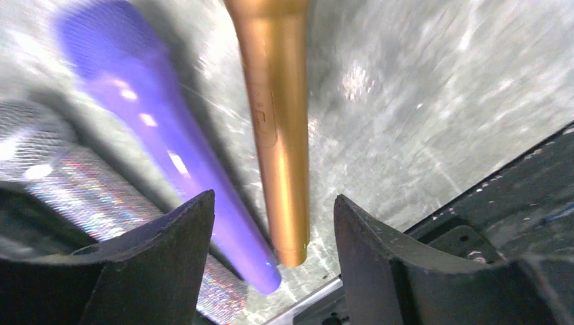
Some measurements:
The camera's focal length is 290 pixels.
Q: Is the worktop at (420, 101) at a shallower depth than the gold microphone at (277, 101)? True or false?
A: False
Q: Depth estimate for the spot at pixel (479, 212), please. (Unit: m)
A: 0.227m
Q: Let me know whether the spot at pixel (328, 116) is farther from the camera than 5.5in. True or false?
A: True
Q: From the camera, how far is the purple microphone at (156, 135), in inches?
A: 6.6in
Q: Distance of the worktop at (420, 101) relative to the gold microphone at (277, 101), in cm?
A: 9.8cm
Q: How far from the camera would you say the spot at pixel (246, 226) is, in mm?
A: 216mm
